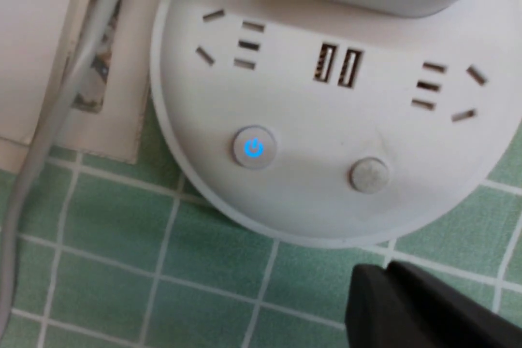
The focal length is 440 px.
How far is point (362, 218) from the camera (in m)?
0.162
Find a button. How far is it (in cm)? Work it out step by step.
Position in the image: (254, 141)
Endpoints: (233, 147), (276, 147)
Apparent size = 276 - 233 = 43 px
Real size ≈ 1.5 cm
Depth = focal length · real size / apparent size = 440 · 1.5 / 43 = 15.3 cm
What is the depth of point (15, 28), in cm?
15.2
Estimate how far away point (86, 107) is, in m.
0.186
